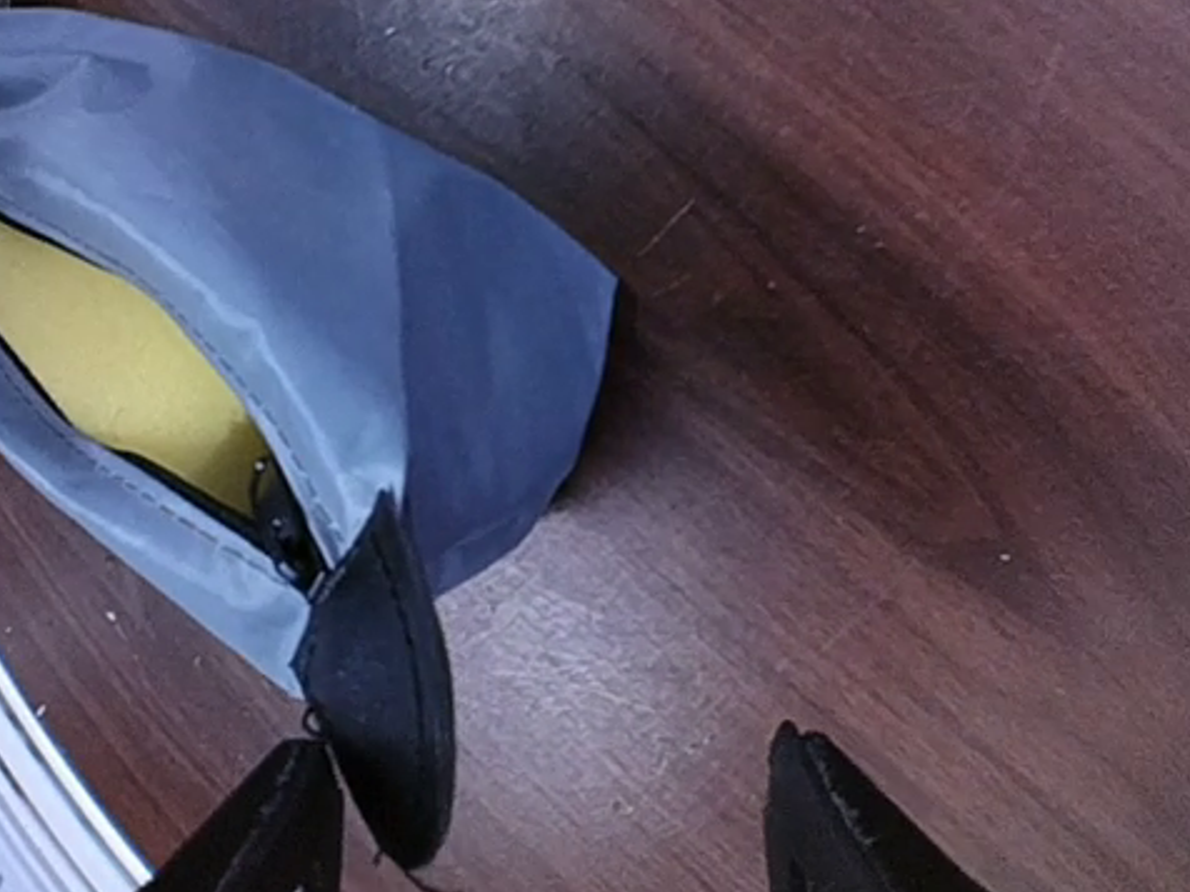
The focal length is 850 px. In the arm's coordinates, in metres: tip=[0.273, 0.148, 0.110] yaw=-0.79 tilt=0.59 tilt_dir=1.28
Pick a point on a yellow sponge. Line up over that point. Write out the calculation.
Yellow sponge: at (101, 346)
Where the gripper would land: (683, 602)
Offset right in the picture ≈ -0.082 m
Offset up in the picture ≈ 0.056 m
Picture right, in the arm's axes = (cos(yaw), sin(yaw)) = (cos(-0.79), sin(-0.79)) = (0.704, -0.710)
Picture up, in the arm's axes = (-sin(yaw), cos(yaw)) = (0.710, 0.704)
Move = offset right × picture right + offset up × picture up = -0.082 × (0.704, -0.710) + 0.056 × (0.710, 0.704) = (-0.018, 0.098) m
Target = tip + move = (0.273, 0.148) + (-0.018, 0.098) = (0.255, 0.246) m
Length of the move = √((-0.018)² + 0.098²) = 0.100 m
Lined up already (within 0.02 m)? 0.100 ≥ 0.02, so no
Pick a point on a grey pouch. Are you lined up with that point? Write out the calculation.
Grey pouch: at (401, 321)
Where the gripper would land: (683, 602)
Offset right in the picture ≈ -0.024 m
Offset up in the picture ≈ 0.058 m
Picture right, in the arm's axes = (cos(yaw), sin(yaw)) = (cos(-0.79), sin(-0.79)) = (0.704, -0.710)
Picture up, in the arm's axes = (-sin(yaw), cos(yaw)) = (0.710, 0.704)
Move = offset right × picture right + offset up × picture up = -0.024 × (0.704, -0.710) + 0.058 × (0.710, 0.704) = (0.024, 0.058) m
Target = tip + move = (0.273, 0.148) + (0.024, 0.058) = (0.297, 0.206) m
Length of the move = √(0.024² + 0.058²) = 0.063 m
Lined up (within 0.02 m)? 0.063 ≥ 0.02, so no
